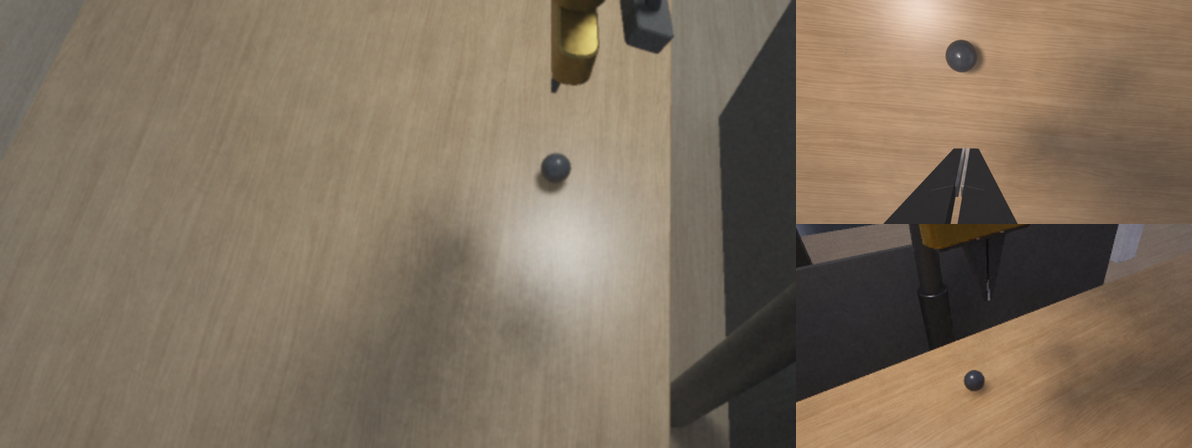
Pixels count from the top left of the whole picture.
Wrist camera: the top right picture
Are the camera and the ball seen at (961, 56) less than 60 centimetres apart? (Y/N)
Y
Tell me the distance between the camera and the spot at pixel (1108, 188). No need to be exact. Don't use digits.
Thirty-eight centimetres
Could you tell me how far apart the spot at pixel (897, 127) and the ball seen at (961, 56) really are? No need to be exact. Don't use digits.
Fifteen centimetres
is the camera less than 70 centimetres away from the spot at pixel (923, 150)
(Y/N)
Y
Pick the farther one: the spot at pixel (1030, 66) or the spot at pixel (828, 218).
The spot at pixel (828, 218)
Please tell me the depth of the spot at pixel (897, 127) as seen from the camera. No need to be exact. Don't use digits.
Thirty-three centimetres
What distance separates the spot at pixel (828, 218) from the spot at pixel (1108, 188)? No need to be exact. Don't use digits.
Forty-eight centimetres
